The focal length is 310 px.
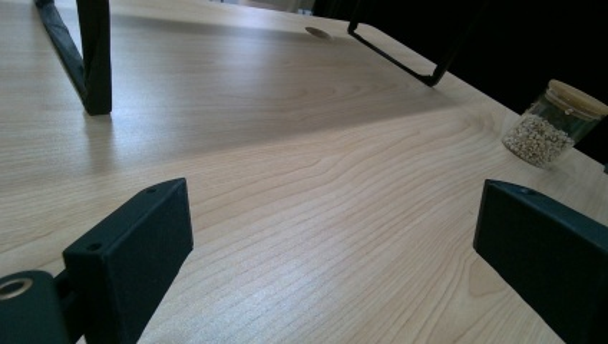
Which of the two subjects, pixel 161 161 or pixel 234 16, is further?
pixel 234 16

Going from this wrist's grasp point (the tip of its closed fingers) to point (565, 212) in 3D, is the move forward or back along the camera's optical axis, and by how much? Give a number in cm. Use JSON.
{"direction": "back", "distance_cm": 4.0}

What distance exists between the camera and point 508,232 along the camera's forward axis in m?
0.085

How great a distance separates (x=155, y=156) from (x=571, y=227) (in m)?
0.234

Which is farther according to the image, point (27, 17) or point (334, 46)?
point (334, 46)

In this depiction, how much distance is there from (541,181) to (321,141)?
333mm

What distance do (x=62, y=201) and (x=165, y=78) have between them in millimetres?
182

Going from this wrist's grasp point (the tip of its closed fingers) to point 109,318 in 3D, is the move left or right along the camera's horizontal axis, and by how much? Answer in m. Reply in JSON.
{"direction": "left", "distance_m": 0.048}

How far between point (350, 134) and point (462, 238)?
0.517 ft

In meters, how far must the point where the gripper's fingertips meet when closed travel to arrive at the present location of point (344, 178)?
0.173

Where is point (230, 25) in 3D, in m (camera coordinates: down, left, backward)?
(-0.247, 0.124, -0.518)

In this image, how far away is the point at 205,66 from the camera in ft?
1.217

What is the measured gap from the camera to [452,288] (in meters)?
0.221

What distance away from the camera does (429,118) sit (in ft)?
1.570

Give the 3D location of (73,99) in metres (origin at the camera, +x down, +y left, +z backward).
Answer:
(-0.059, 0.186, -0.250)

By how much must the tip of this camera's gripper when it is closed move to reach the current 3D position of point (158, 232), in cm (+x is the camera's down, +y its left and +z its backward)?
(0.7, 4.5, 3.8)

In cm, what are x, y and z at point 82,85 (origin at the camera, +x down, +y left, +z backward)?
(-7.3, 18.4, -25.7)

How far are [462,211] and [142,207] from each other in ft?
0.996

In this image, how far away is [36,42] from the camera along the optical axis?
29.6cm

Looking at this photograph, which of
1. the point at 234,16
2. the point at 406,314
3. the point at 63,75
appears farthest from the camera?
the point at 234,16

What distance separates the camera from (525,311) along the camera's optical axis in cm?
22.6

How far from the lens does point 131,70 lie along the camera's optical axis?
0.310m

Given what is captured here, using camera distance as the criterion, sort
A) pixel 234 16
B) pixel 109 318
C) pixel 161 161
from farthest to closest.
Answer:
pixel 234 16, pixel 161 161, pixel 109 318

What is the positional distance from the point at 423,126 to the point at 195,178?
338 millimetres

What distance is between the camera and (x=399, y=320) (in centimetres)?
18.7

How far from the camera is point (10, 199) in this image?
16.9 centimetres
